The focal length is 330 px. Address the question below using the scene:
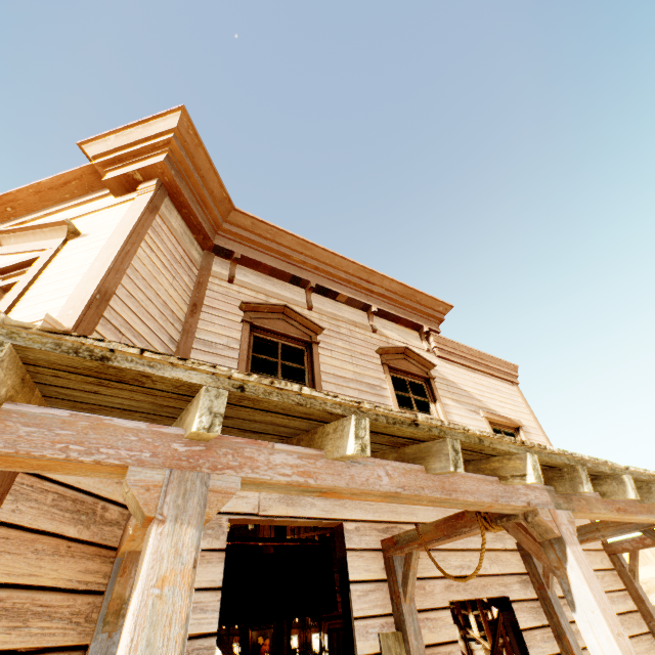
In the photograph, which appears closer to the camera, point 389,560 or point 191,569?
point 191,569

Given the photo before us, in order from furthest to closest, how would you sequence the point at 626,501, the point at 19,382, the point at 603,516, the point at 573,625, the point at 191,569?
the point at 573,625, the point at 626,501, the point at 603,516, the point at 19,382, the point at 191,569

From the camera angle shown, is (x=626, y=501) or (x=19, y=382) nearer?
(x=19, y=382)

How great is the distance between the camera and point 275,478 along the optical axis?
149 cm

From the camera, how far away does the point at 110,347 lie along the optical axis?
3.83ft

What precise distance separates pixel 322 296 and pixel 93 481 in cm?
448

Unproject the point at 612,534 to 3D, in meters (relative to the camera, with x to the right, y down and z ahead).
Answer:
(3.35, 2.43, 3.85)

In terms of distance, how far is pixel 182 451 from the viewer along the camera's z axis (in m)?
1.36

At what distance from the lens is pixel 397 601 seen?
3258 millimetres

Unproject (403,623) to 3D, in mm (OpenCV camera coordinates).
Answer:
(728, 2827, 3125)

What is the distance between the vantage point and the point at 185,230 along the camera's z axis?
4875 millimetres

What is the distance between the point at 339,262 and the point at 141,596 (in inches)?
229

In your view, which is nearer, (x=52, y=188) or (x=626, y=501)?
(x=626, y=501)

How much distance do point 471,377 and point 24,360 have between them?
743 centimetres

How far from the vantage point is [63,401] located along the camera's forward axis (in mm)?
1640

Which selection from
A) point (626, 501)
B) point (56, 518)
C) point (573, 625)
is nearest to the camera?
point (56, 518)

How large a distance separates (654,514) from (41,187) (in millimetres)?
8446

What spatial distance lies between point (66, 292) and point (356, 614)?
13.4ft

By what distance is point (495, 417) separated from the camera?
6547 millimetres

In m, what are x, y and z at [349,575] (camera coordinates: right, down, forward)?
(0.22, 2.49, 3.29)

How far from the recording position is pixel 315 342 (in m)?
5.21

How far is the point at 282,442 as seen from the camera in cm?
221

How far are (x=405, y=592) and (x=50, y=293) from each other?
4.54m
